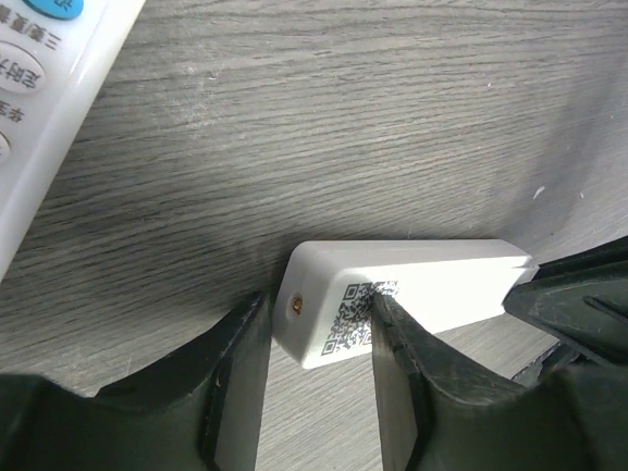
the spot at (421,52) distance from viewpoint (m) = 0.144
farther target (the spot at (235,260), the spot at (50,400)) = spot at (235,260)
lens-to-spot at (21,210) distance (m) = 0.074
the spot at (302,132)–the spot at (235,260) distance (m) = 0.041
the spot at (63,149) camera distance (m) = 0.075
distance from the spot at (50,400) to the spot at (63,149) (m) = 0.050
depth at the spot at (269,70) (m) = 0.114
